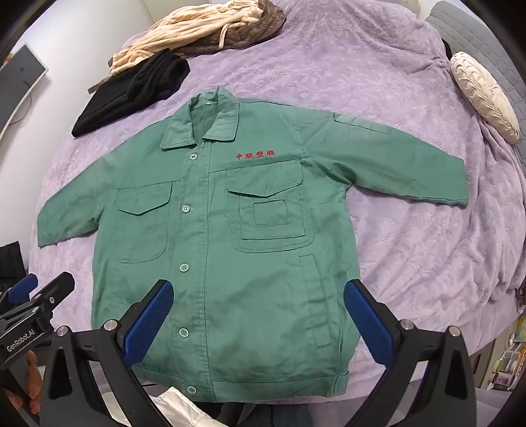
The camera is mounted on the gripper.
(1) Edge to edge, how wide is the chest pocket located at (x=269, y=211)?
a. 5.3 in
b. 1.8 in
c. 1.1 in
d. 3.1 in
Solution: a
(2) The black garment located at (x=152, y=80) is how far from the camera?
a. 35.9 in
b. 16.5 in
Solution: b
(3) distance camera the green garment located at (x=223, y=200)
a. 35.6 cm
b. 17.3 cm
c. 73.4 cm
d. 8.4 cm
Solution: a
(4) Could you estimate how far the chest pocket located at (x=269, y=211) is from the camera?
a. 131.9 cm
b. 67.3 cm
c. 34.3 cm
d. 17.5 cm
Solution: c
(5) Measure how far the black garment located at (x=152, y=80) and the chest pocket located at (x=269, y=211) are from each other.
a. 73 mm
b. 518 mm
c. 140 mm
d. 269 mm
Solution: b
